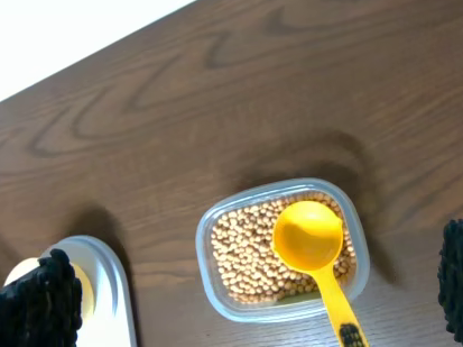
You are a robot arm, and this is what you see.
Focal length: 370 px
How far is the bowl @ [299, 307] from the end of the gripper fingers? -> 260 millimetres
I need the distance from the fingertips to the bright yellow scoop @ [307, 242]. -> 265 millimetres
